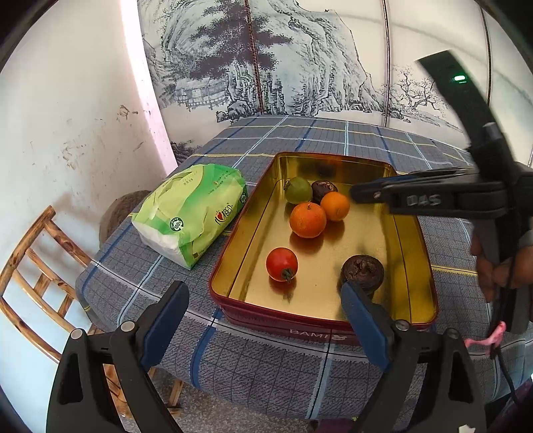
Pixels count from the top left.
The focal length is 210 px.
> Dragging the mouse pointer from the green tissue pack to the painted screen in this image, which way would it move, left or right?
Right.
> If the camera faces along -z, as in OpenGL, which would have the larger z coordinate, the painted screen or the green fruit at (297,190)?
The green fruit.
> Rotate this picture by 180°. Which side is the green fruit at (297,190) on relative to the green tissue pack, right or left?
Left.
> If someone wrongly assumed the red tomato at (281,264) and the painted screen were equally far from the camera, would they underestimate or overestimate how big the red tomato at (281,264) is compared with the painted screen?
Overestimate.
